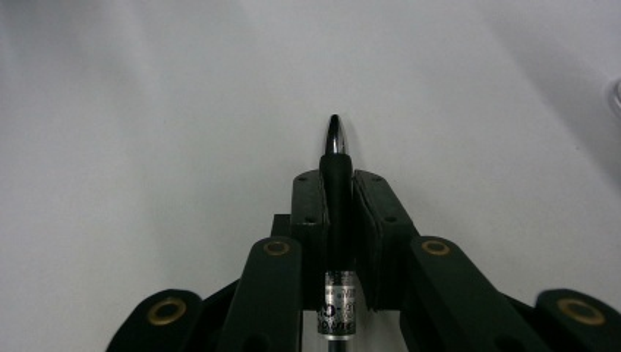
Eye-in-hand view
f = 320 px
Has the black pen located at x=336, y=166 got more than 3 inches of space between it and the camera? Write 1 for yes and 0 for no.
1
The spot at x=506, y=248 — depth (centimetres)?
10.5 centimetres.
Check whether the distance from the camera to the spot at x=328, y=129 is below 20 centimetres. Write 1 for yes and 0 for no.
1
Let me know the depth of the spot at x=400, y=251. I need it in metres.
0.069 metres.
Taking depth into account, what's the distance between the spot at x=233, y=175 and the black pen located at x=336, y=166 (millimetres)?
47 millimetres.
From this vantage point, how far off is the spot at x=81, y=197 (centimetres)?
12.4 centimetres.
